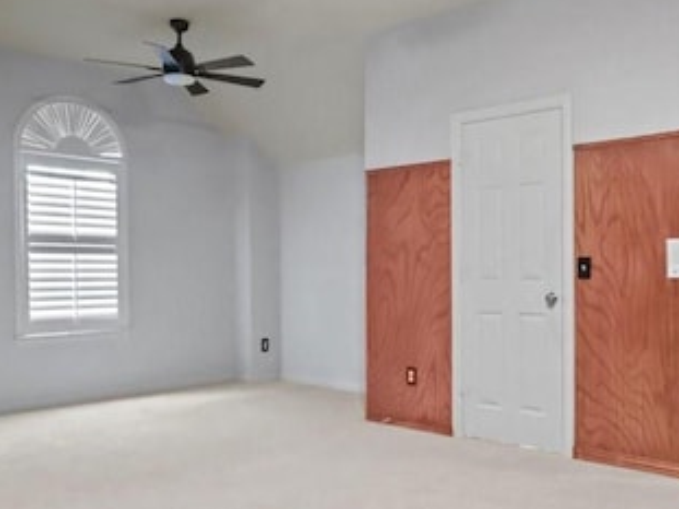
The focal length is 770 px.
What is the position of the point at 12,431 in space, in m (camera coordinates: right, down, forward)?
(-2.23, 1.21, 5.43)

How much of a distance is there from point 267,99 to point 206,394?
2.63m

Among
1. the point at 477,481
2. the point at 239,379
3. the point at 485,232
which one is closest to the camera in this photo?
the point at 477,481

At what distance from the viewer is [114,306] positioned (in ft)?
22.2

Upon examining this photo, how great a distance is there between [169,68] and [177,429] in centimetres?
245

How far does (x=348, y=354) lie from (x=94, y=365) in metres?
2.18

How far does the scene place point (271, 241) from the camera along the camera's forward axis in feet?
25.5

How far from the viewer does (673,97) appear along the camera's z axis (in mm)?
3955

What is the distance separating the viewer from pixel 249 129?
24.3ft

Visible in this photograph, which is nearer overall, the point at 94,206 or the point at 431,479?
the point at 431,479

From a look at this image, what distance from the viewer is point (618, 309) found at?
416cm

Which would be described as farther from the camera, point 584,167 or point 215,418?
point 215,418

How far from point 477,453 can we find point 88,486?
2144 mm

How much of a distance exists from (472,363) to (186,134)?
377 centimetres

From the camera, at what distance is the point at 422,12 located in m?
5.07

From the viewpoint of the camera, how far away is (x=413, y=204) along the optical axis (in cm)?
528

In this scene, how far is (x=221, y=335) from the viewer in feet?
24.7

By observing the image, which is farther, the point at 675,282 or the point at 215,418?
the point at 215,418

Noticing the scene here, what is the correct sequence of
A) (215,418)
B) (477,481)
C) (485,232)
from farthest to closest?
1. (215,418)
2. (485,232)
3. (477,481)

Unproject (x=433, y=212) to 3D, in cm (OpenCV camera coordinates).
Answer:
(64, -28, 514)

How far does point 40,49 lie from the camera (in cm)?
615

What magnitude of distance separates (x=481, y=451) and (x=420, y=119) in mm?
2233

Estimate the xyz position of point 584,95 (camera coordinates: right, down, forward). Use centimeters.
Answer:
(140, -91, 434)
